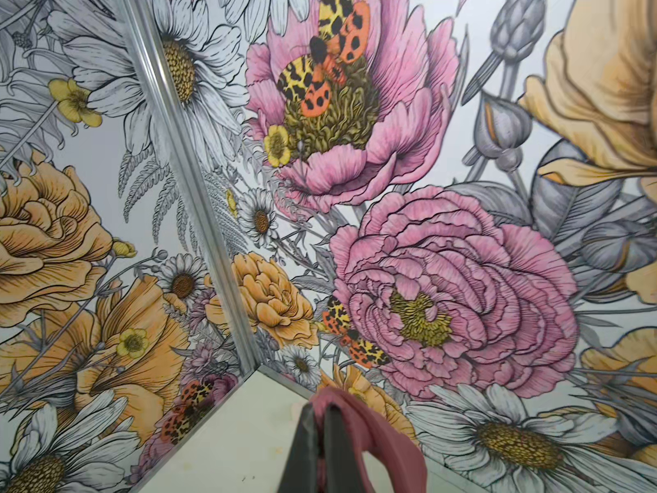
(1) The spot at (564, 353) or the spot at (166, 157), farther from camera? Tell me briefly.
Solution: the spot at (166, 157)
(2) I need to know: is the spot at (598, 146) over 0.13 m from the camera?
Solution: yes
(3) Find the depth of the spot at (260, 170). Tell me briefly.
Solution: Roughly 0.502 m from the viewpoint.
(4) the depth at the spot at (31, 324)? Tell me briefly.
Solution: Maybe 0.426 m.
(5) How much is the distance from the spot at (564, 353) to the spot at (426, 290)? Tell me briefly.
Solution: About 0.165 m apart.
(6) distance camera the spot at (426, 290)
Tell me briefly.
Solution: Roughly 0.401 m from the viewpoint.
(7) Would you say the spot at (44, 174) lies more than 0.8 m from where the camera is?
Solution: no
